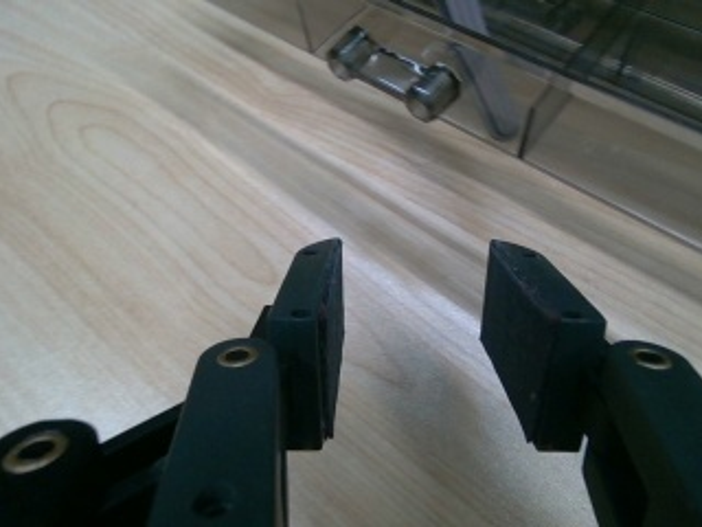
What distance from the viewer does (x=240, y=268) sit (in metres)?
0.145

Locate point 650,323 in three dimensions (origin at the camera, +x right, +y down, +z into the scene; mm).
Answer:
(81, 16, 125)

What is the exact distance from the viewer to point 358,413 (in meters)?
0.120

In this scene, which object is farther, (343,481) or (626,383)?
(343,481)

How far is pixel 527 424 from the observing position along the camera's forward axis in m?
0.078

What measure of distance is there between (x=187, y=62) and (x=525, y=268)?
0.169 m

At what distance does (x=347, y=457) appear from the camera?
116 millimetres

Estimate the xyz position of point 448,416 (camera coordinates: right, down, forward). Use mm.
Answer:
(25, 38, 118)

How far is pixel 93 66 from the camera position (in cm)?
20.1

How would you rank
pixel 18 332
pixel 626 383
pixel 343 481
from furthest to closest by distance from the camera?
pixel 18 332 → pixel 343 481 → pixel 626 383

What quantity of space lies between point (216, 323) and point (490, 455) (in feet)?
0.265

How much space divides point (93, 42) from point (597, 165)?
0.686ft

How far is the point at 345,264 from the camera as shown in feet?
0.467

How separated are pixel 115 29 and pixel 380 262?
0.166 meters

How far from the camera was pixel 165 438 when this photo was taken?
2.61 inches

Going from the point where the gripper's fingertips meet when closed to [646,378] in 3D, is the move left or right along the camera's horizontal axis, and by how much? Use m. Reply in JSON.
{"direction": "right", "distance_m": 0.025}

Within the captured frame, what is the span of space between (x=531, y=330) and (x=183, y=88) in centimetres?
16.7

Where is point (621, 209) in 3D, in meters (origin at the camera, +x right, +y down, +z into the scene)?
(0.085, -0.017, 0.145)

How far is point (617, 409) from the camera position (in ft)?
0.205

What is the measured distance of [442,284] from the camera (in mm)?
137

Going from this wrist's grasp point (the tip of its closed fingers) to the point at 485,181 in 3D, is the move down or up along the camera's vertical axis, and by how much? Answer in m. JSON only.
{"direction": "up", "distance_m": 0.033}

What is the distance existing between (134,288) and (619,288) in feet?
0.462

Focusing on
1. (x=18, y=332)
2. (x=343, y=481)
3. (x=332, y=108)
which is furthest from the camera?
(x=332, y=108)

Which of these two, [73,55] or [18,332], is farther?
[73,55]

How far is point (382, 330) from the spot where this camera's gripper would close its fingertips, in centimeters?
2.4

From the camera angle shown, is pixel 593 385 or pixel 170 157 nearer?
pixel 593 385

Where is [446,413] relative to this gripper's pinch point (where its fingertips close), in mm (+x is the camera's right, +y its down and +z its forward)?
(9, 31, 7)
